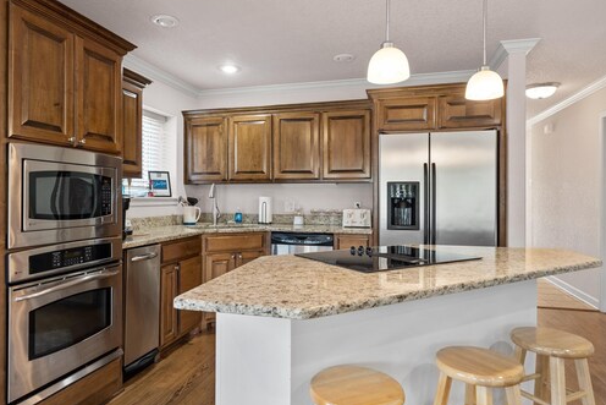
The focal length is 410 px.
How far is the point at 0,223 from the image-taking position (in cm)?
175

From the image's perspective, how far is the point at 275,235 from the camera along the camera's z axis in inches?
156

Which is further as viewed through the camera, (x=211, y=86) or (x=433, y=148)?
(x=211, y=86)

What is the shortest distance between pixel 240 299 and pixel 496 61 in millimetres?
3423

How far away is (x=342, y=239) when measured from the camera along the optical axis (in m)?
3.82

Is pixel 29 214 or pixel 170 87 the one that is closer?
pixel 29 214

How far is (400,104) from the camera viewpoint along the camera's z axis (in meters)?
3.73

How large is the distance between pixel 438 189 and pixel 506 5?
1.45 metres

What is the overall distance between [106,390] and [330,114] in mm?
3019

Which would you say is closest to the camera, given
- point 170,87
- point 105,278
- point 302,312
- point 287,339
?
point 302,312

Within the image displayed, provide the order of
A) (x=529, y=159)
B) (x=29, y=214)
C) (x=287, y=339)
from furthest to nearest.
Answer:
(x=529, y=159) → (x=29, y=214) → (x=287, y=339)

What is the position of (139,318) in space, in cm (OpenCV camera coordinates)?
(-111, 79, 277)

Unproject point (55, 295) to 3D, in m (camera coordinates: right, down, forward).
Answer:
(-1.24, 0.47, 2.02)

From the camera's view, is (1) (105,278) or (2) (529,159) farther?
(2) (529,159)

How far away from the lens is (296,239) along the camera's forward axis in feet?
12.8

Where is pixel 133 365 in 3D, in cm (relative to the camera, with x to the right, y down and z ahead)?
(-113, 109, 273)

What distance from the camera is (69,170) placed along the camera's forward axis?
82.4 inches

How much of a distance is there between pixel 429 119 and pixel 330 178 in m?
1.09

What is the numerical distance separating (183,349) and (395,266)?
225 centimetres

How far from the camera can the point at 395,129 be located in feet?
12.3

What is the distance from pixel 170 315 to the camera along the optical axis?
3142mm

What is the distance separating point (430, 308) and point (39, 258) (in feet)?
5.94

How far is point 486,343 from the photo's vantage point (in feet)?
6.41
